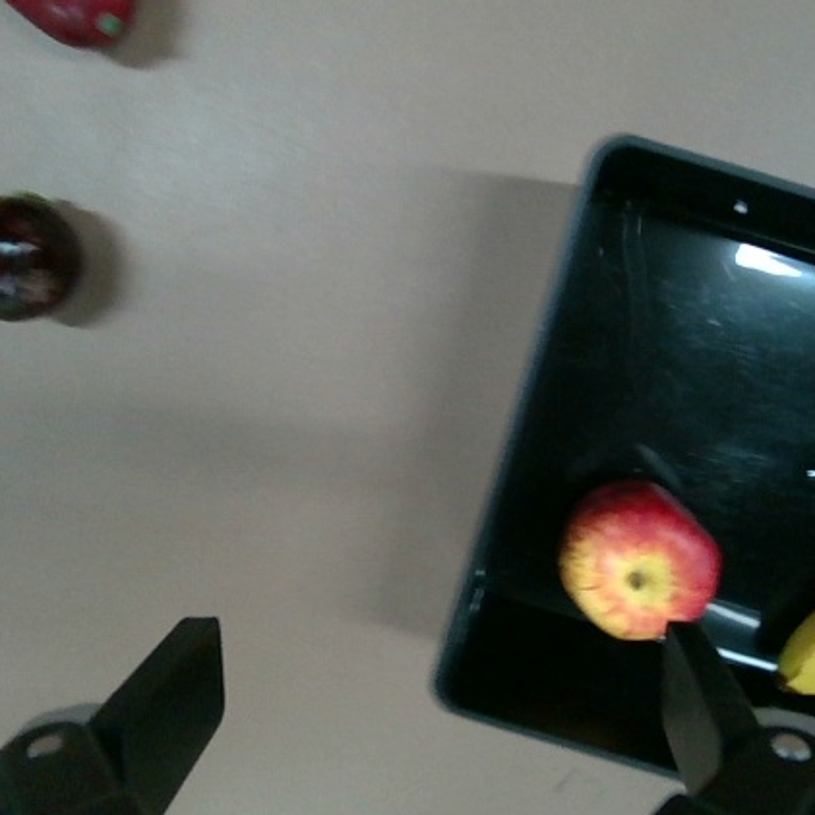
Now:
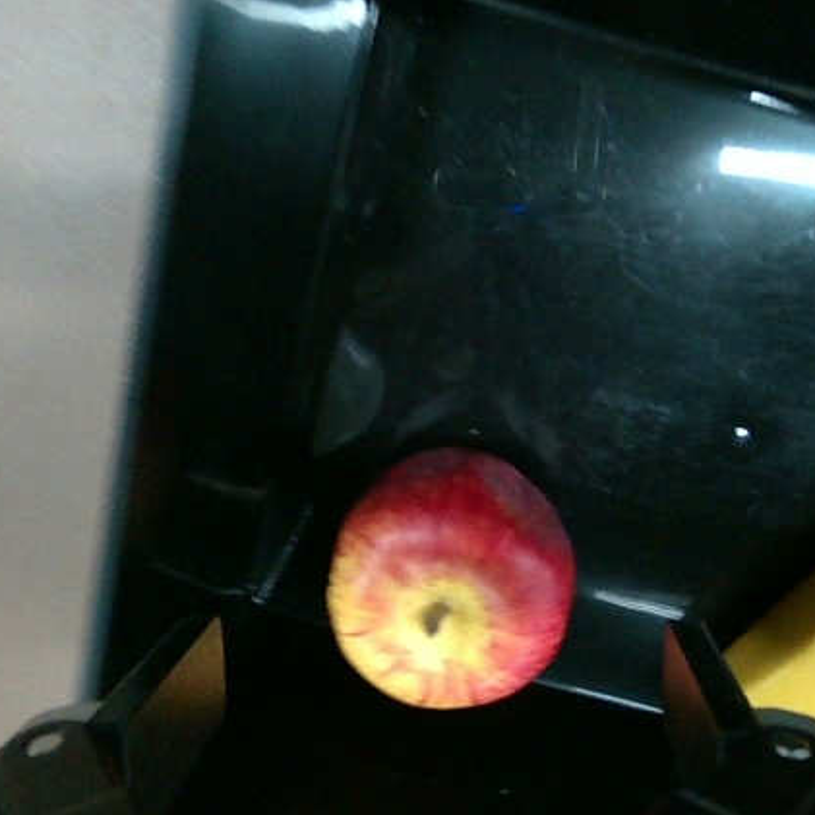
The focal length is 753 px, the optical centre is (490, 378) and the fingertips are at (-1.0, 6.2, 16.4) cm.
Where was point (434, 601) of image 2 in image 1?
[635, 570]
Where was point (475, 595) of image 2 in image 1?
[664, 565]
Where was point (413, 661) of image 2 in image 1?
[625, 605]
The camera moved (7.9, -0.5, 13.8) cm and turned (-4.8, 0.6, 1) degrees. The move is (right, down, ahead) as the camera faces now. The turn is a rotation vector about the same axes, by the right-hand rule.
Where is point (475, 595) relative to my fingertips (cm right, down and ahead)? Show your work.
In image 1: (664, 565)
Lens distortion: small
With the camera's turn undone = (664, 565) rotated by (4.8, -0.6, -1) degrees = (655, 496)
Disparity in x = 655 - 475 = 180 px
Pixels from centre = 655 - 490 = 165 px
Depth = (focal length * move right - pixels from centre * move ahead) / disparity = (753 * 7.9 - 165 * 13.8) / 180 = (5948.7 - 2277) / 180 = 3671.7 / 180 = 20.4 cm
Right of the camera = (x - centre x) * depth / focal length = (475 - 490) * 20.4 / 753 = -0.4 cm
Down from the camera = (y - centre y) * depth / focal length = (595 - 378) * 20.4 / 753 = 5.9 cm
Offset = (right, down, depth) - fingertips = (-0.4, 5.9, 20.4) - (-1.0, 6.2, 16.4) = (0.6, -0.3, 4.0) cm
Between the fingers? no
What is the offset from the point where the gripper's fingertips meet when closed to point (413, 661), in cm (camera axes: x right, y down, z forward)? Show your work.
In image 1: (625, 605)
Lens distortion: small
With the camera's turn undone = (625, 605) rotated by (4.8, -0.6, -1) degrees = (617, 535)
Disparity in x = 617 - 413 = 204 px
Pixels from centre = 617 - 490 = 127 px
Depth = (focal length * move right - pixels from centre * move ahead) / disparity = (753 * 7.9 - 127 * 13.8) / 204 = (5948.7 - 1752.6) / 204 = 4196.1 / 204 = 20.6 cm
Right of the camera = (x - centre x) * depth / focal length = (413 - 490) * 20.6 / 753 = -2.1 cm
Down from the camera = (y - centre y) * depth / focal length = (661 - 378) * 20.6 / 753 = 7.7 cm
Offset = (right, down, depth) - fingertips = (-2.1, 7.7, 20.6) - (-1.0, 6.2, 16.4) = (-1.1, 1.5, 4.2) cm
Between the fingers? no
